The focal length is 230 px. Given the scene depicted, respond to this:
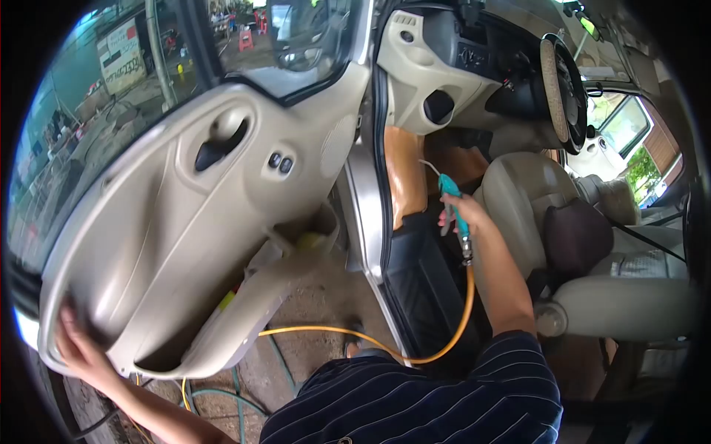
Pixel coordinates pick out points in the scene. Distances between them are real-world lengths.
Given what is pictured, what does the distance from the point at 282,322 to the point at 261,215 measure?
1041 mm

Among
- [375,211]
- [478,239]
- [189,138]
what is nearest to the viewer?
[189,138]

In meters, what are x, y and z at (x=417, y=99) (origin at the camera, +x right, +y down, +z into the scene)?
(0.164, -0.375, 0.538)

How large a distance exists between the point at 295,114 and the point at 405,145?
48.2 centimetres

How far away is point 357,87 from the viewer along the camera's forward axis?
0.519 m

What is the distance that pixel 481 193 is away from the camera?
0.588m

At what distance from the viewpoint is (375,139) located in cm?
72.0

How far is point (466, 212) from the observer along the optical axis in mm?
419

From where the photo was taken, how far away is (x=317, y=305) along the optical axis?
4.352 feet

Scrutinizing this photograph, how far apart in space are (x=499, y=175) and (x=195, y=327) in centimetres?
82.1

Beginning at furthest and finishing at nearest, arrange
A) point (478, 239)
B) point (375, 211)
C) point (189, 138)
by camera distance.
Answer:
point (375, 211)
point (478, 239)
point (189, 138)

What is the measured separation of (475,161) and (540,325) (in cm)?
90.7

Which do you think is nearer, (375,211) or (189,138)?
(189,138)

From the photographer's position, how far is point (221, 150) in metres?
0.278

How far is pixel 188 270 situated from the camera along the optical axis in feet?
1.023

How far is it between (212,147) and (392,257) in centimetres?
81.8

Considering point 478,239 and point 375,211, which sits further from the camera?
point 375,211

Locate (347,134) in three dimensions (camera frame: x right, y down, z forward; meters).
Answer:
(-0.030, -0.282, 0.601)

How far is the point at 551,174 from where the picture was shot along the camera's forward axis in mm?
604

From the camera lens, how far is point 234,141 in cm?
29.2

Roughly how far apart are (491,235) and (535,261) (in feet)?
0.665

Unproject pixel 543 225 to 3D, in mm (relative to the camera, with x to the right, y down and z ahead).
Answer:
(527, -24, 486)
